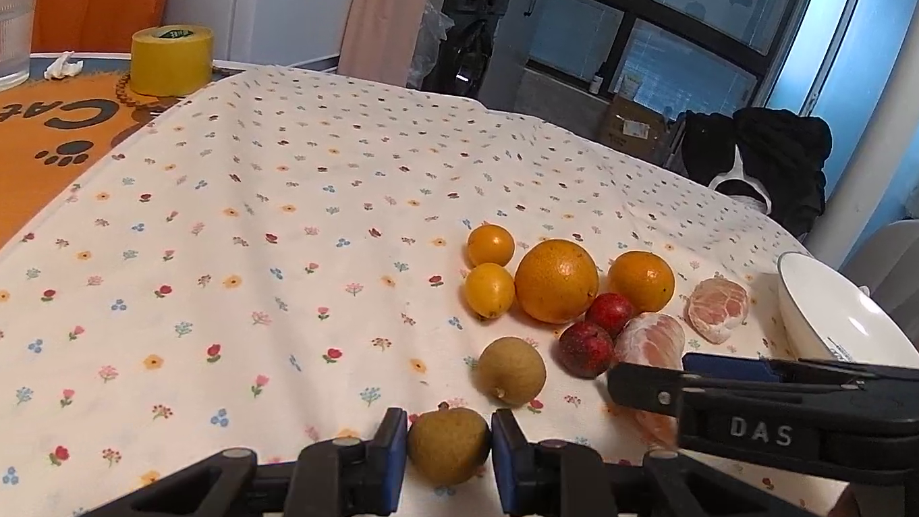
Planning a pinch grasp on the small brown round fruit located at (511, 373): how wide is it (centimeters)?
2.8 centimetres

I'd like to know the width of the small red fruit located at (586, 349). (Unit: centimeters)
2.5 centimetres

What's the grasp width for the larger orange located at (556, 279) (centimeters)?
4.1 centimetres

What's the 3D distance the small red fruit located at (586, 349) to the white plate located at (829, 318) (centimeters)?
30.4 centimetres

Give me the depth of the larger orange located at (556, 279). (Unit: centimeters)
23.2 centimetres

